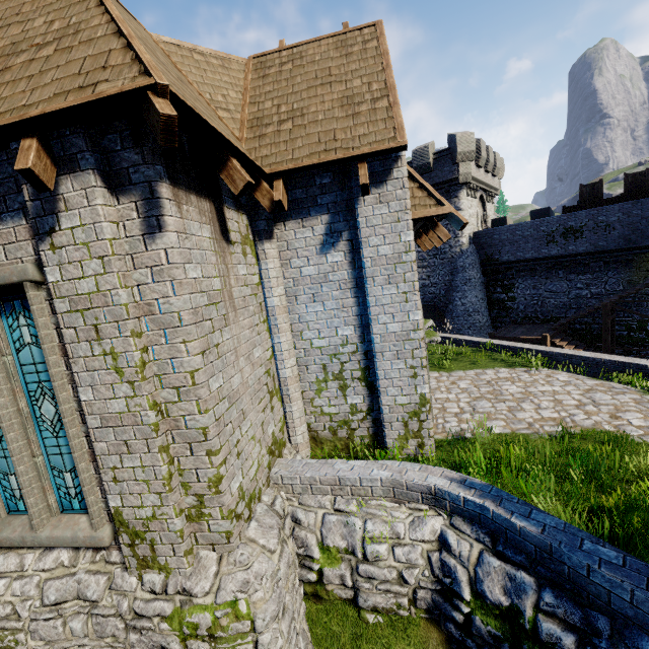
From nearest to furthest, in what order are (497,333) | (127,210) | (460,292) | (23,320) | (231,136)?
(127,210), (23,320), (231,136), (497,333), (460,292)

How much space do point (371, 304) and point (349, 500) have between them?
3.47m

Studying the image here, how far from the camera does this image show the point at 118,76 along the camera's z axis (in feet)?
10.5

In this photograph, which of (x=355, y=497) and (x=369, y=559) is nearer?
(x=369, y=559)

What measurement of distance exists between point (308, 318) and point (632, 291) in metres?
19.5

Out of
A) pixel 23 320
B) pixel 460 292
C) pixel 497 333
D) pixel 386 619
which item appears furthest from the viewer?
pixel 460 292

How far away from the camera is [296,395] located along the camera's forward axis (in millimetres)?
6895

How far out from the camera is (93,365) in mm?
3957

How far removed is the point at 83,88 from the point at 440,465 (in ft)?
24.9

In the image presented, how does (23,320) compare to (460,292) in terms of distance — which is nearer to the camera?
(23,320)

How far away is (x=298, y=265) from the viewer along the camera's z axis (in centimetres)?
659

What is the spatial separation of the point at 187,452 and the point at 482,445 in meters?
5.78

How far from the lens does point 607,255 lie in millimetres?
19625

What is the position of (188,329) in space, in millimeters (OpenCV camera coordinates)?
(-1660, 56, 3949)

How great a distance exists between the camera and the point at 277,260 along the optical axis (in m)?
6.50

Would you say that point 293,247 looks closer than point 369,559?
No

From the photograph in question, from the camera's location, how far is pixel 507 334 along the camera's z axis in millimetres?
20875

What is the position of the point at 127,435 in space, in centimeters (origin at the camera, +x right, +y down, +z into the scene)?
(-247, 139, 406)

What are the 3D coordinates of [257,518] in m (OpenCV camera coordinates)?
(-1.03, 2.96, 4.95)

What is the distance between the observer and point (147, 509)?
422 cm

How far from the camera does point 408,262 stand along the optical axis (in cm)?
606

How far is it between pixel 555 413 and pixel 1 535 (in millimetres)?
10712

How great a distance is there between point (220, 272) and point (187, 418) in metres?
2.13
